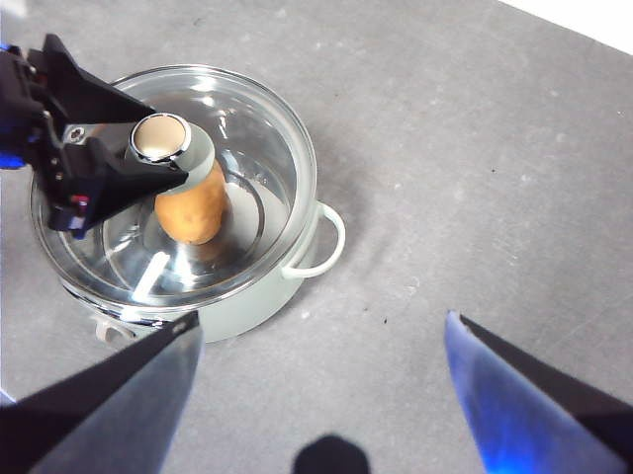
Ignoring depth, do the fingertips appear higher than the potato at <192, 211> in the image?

no

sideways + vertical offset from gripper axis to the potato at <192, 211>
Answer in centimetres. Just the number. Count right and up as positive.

-12.0, -5.5

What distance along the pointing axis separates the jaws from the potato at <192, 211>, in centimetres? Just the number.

27.5

